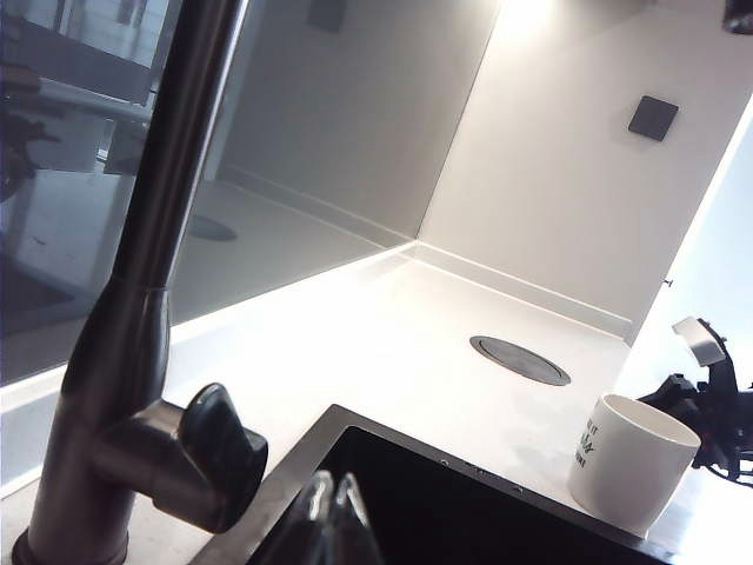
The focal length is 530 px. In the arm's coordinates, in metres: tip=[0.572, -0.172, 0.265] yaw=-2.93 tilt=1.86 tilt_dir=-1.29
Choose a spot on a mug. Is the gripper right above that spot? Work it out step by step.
Mug: at (630, 463)
Spot straight below the gripper: below the image
Offset right in the image ≈ 0.248 m
Offset up in the image ≈ 0.327 m
Image right, in the arm's axes = (cos(yaw), sin(yaw)) = (cos(-2.93), sin(-2.93)) = (-0.978, -0.210)
Image up, in the arm's axes = (-sin(yaw), cos(yaw)) = (0.210, -0.978)
Move = offset right × image right + offset up × image up = 0.248 × (-0.978, -0.210) + 0.327 × (0.210, -0.978) = (-0.174, -0.372) m
Goal = tip + move = (0.572, -0.172) + (-0.174, -0.372) = (0.398, -0.544) m
Length of the move = √((-0.174)² + (-0.372)²) = 0.411 m
Lined up (within 0.02 m)? 0.411 ≥ 0.02, so no
